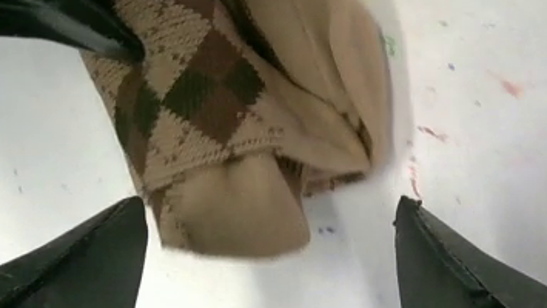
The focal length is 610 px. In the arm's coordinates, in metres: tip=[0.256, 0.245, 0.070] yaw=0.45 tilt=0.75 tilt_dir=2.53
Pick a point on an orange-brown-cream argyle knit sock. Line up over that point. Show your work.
Orange-brown-cream argyle knit sock: pixel (251, 108)
Where the gripper would land: (282, 204)
Offset right in the picture ≈ -0.010 m
Offset up in the picture ≈ 0.024 m
Picture right, in the arm's axes = (cos(yaw), sin(yaw)) = (cos(0.45), sin(0.45)) = (0.900, 0.435)
Picture up, in the arm's axes = (-sin(yaw), cos(yaw)) = (-0.435, 0.900)
Move = offset right * picture right + offset up * picture up = -0.010 * (0.900, 0.435) + 0.024 * (-0.435, 0.900) = (-0.019, 0.017) m
New position = tip + move = (0.256, 0.245) + (-0.019, 0.017) = (0.237, 0.262) m
Distance to move = sqrt((-0.019)^2 + 0.017^2) = 0.025 m
Lined up already (within 0.02 m)? 0.025 >= 0.02, so no
